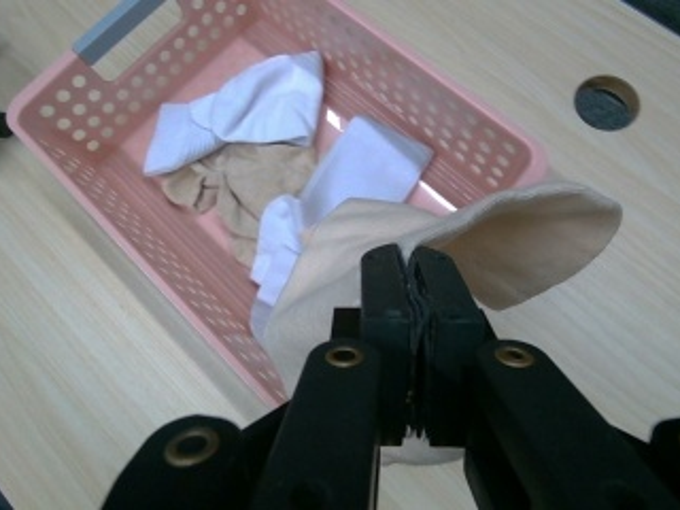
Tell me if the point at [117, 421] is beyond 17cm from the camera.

Yes

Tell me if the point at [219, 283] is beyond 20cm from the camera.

Yes

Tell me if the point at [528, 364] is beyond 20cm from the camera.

No

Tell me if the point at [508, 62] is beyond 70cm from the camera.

No

